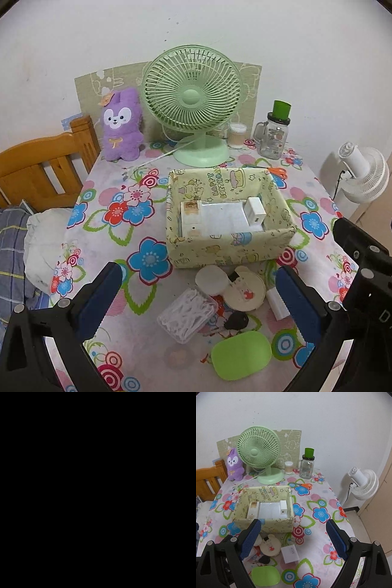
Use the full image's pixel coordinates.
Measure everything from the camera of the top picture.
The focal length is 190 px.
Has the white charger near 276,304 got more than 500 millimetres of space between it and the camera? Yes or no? no
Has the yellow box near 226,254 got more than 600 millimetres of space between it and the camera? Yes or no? no
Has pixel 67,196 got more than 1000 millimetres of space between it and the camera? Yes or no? no
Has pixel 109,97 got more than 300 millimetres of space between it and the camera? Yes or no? yes
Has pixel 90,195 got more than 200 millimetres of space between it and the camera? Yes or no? yes
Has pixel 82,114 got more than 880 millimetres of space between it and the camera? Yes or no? no
